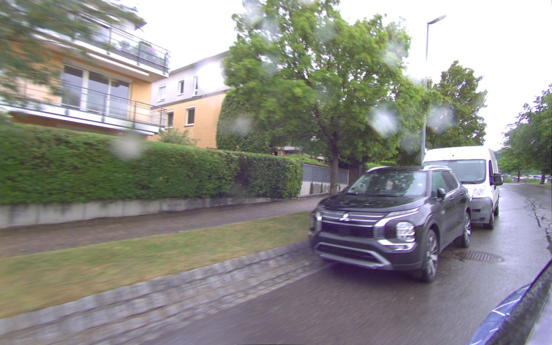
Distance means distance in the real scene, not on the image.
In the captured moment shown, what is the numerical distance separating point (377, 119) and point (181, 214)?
649cm

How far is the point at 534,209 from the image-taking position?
11964 millimetres

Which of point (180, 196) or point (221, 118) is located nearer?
point (180, 196)

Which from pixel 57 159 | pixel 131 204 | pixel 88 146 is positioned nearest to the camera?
pixel 57 159

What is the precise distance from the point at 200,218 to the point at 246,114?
3.40 m

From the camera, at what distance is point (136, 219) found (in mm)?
8200

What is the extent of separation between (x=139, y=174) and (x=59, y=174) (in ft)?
6.08

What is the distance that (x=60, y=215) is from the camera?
24.6ft

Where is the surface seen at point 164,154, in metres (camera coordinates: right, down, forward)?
(-3.28, -0.44, 8.70)

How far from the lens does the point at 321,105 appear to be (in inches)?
225

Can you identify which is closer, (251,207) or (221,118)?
(251,207)

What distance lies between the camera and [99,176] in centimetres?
755

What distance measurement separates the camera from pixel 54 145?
687 centimetres

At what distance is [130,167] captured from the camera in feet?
26.5

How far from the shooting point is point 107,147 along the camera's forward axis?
7.60m

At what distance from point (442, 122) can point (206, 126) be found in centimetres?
1439

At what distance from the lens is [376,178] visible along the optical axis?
21.4 ft

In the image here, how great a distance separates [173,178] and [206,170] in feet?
4.18

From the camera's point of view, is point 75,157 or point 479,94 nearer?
point 75,157

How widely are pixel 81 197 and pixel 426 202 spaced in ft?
26.0

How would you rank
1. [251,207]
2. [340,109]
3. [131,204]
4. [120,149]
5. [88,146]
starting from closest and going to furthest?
[340,109], [88,146], [120,149], [131,204], [251,207]

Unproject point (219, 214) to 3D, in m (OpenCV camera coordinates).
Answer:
(-1.78, 1.45, 9.62)

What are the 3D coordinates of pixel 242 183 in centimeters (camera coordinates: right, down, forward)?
(-119, 54, 1154)
